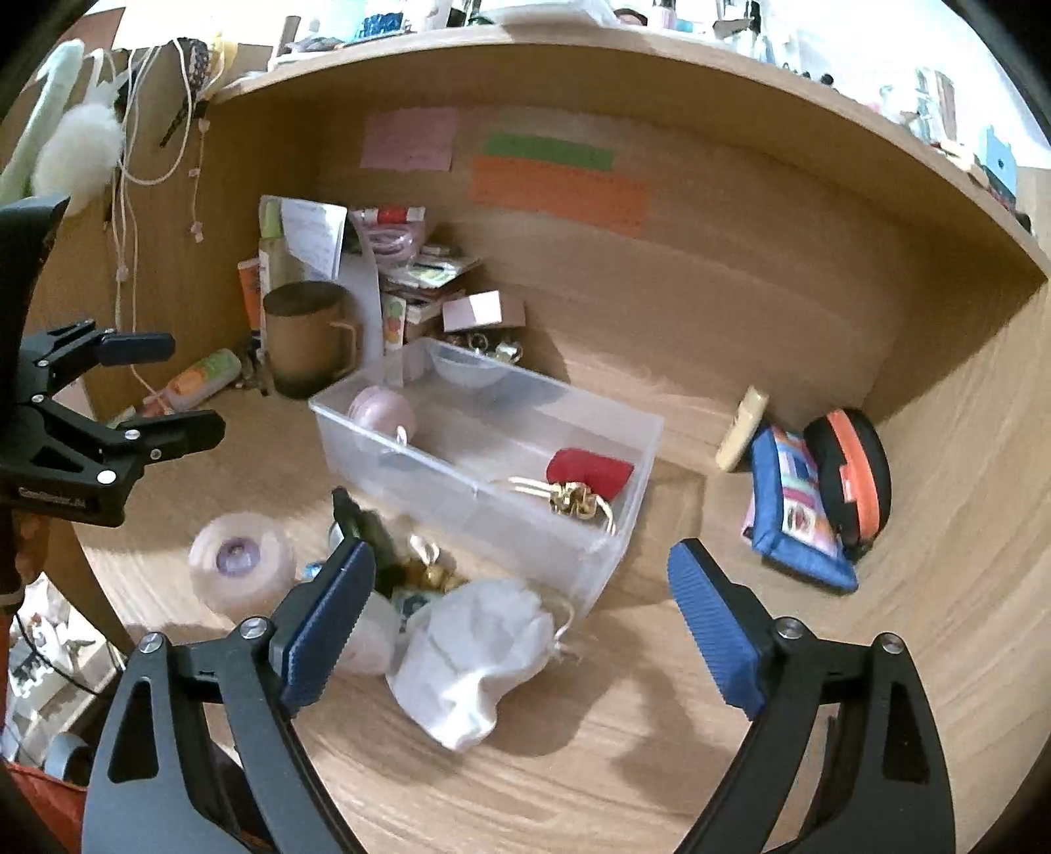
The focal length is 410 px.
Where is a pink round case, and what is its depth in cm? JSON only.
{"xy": [381, 408], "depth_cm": 32.5}
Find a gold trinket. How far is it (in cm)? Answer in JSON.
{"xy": [571, 500], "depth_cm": 31.8}
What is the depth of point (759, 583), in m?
0.301
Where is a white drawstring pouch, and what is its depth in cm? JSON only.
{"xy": [479, 657], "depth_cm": 16.9}
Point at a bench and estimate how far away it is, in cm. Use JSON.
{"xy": [658, 774], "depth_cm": 17.1}
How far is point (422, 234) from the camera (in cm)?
40.6
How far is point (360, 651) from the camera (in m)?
0.180
